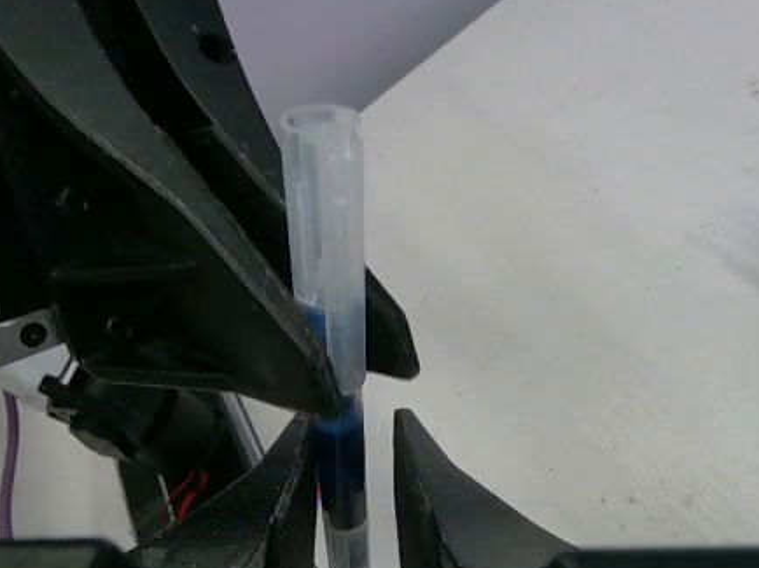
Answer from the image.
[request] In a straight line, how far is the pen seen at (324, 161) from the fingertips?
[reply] 70mm.
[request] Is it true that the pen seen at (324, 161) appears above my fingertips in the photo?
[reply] Yes.
